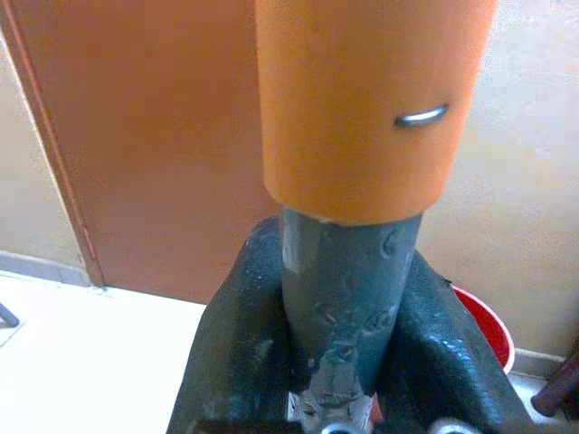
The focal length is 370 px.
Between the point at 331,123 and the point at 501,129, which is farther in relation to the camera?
the point at 501,129

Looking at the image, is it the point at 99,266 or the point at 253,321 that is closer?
the point at 253,321

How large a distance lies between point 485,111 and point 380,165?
70.7cm

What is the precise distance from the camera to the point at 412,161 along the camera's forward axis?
0.056 metres

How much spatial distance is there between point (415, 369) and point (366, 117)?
4.0 centimetres

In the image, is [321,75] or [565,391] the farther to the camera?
[565,391]

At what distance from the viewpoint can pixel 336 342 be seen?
61 millimetres

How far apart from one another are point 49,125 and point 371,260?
0.937 meters

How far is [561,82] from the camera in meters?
0.605

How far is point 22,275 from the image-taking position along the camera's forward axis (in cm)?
105.7

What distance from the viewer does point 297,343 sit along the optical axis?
6.5cm

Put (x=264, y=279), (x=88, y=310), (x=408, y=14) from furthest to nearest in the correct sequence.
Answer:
1. (x=88, y=310)
2. (x=264, y=279)
3. (x=408, y=14)

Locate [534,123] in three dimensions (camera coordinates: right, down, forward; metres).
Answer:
(0.432, -0.170, 0.651)

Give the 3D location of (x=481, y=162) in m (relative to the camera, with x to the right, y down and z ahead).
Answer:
(0.368, -0.109, 0.711)

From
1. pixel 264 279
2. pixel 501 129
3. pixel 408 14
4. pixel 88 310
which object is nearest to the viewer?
pixel 408 14

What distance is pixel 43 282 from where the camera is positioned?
102.8 cm

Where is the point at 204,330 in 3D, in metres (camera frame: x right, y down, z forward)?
(-0.015, 0.019, 0.061)

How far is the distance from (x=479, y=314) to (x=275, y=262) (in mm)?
836

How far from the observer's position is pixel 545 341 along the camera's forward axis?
38.68 inches

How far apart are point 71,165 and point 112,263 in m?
0.299

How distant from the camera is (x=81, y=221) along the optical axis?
36.63 inches

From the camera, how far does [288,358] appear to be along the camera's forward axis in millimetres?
66

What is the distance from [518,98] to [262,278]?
72.2 cm
